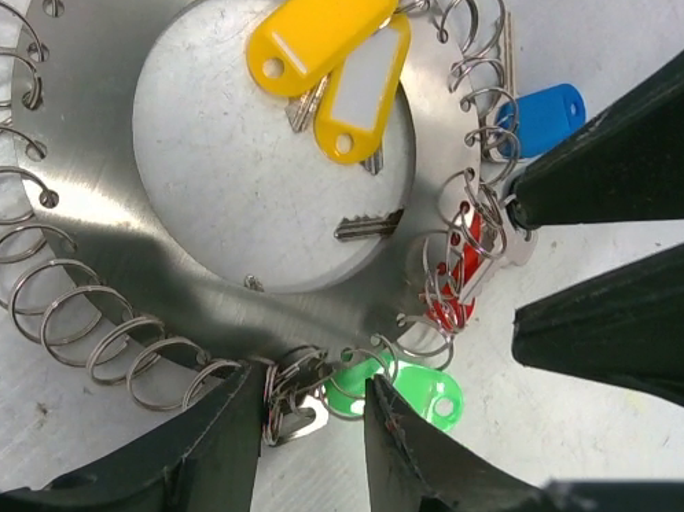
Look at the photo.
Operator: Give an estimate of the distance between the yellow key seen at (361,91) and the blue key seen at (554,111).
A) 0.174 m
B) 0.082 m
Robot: B
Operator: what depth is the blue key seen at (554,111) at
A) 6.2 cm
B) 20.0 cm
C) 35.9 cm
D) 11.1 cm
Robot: B
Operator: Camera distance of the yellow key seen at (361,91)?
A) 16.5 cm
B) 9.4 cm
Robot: A
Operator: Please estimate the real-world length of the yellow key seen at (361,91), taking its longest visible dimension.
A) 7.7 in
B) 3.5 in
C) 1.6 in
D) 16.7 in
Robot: C
